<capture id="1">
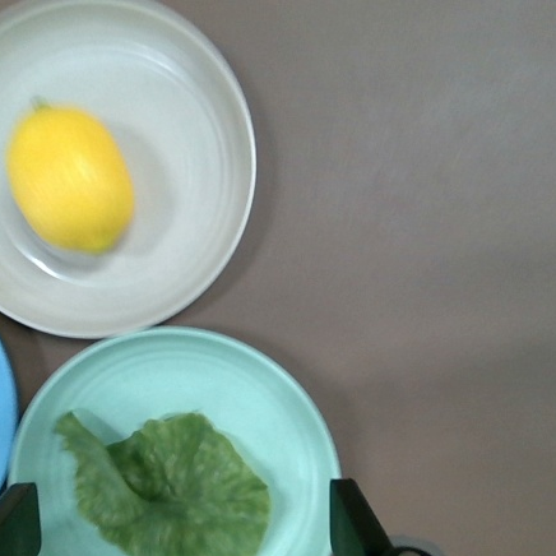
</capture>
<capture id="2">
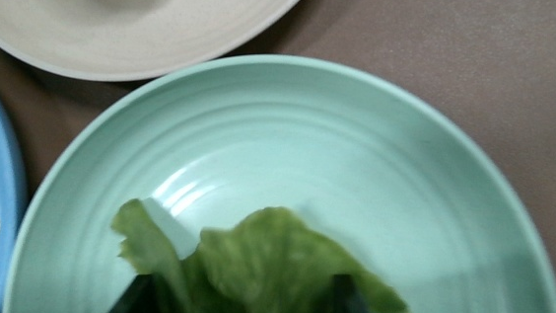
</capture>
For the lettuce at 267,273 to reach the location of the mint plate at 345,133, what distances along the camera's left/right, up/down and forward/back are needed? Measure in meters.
right by 0.030 m, then up by 0.052 m, then forward by 0.002 m

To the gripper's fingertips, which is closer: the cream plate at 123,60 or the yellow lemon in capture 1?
the yellow lemon

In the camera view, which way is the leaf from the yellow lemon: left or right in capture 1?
right

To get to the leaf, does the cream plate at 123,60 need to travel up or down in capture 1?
down

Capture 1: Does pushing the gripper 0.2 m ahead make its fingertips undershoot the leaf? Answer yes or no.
no

